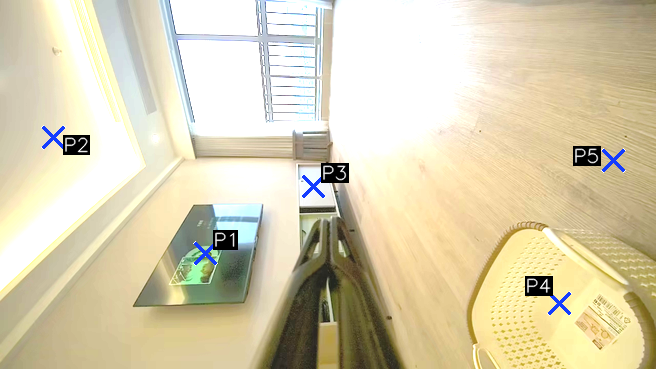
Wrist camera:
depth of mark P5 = 0.4 m
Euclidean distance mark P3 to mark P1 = 1.1 m
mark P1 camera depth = 2.1 m
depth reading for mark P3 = 2.5 m
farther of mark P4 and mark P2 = Mark P2
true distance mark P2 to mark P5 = 3.6 m
